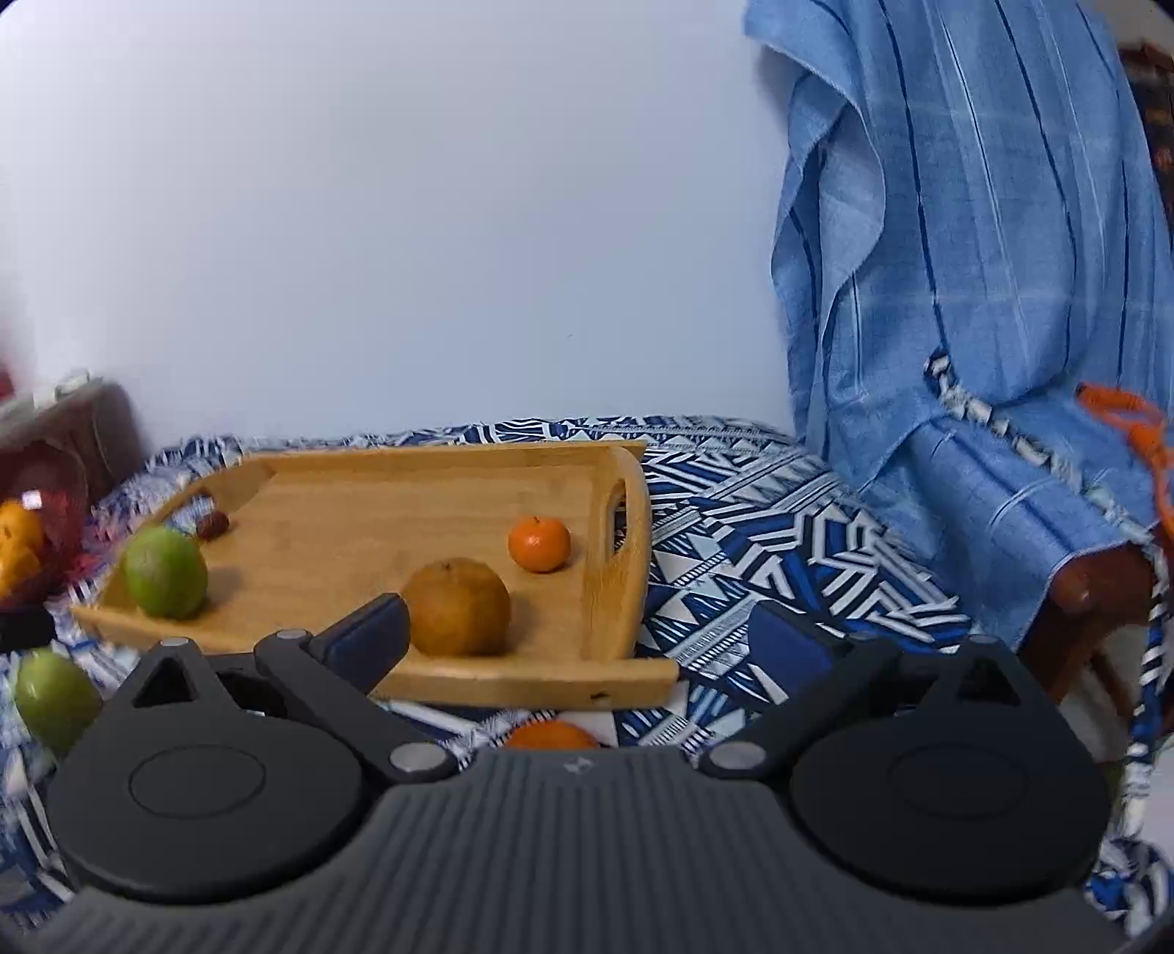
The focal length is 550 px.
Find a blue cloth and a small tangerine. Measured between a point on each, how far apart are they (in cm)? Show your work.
Blue cloth: at (976, 257), depth ≈ 45.0 cm
Small tangerine: at (539, 543), depth ≈ 29.9 cm
Difference across the image ≈ 52.8 cm
Depth difference = 45.0 − 29.9 = 15.1 cm
Total distance = √(difference across the image² + depth difference²) = √(52.8² + 15.1²) = 54.9 cm
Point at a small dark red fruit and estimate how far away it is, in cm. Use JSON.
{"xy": [213, 524], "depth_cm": 34.5}
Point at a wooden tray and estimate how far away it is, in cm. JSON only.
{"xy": [381, 506], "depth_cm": 38.8}
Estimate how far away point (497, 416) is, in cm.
64.8
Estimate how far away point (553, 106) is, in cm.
50.3
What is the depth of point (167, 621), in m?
0.24
